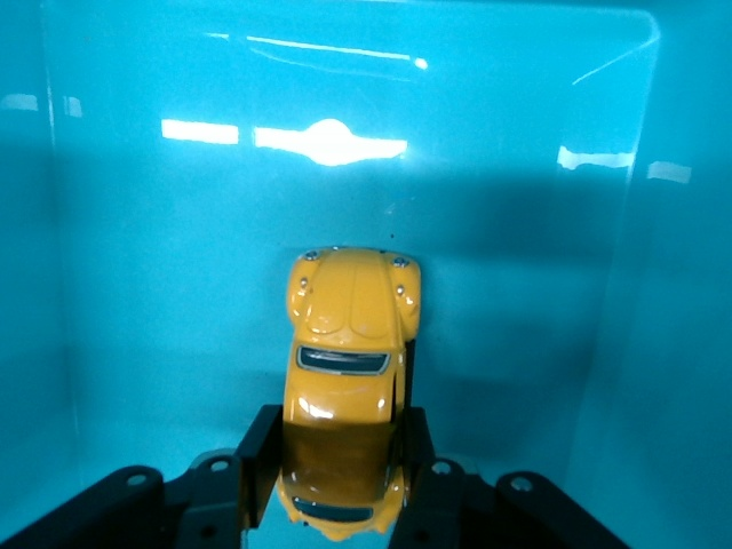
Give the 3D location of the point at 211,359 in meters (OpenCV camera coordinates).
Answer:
(-0.067, 0.034, 0.188)

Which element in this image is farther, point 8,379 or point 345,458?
point 8,379

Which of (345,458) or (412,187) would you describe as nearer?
(345,458)

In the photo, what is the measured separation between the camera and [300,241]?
6.81 inches

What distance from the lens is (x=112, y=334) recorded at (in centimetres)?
18.8

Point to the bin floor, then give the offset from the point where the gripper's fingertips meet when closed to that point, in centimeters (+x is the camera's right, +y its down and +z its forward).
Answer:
(173, 287), offset (-7.0, -5.9, 1.7)

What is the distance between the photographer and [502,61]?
0.152 metres

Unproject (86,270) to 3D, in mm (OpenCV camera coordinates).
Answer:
(-117, -4, 182)

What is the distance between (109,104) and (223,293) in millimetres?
83

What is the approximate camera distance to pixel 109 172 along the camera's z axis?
17.2cm

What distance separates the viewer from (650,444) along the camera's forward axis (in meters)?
0.141

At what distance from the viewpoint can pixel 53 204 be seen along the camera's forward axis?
17.4 centimetres

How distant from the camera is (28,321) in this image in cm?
16.9

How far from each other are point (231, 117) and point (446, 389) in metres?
0.135

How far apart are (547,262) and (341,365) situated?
0.087 m

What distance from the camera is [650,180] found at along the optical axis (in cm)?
14.8

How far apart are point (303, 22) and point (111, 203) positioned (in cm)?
10.2
